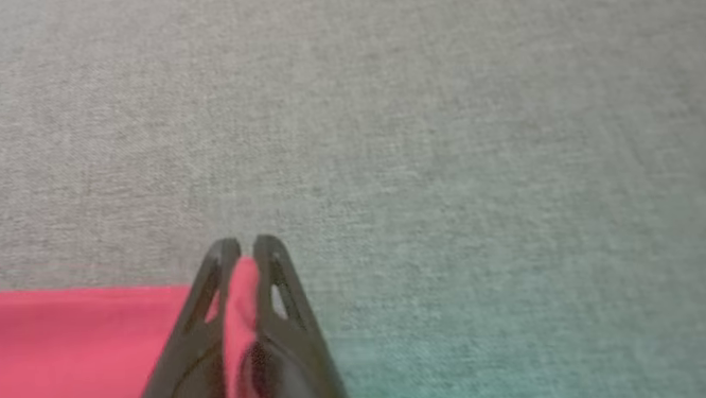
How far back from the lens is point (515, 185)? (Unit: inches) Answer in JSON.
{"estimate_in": 5.8}
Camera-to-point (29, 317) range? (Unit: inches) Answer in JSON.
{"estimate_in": 5.0}
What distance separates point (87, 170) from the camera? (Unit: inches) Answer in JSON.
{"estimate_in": 6.1}
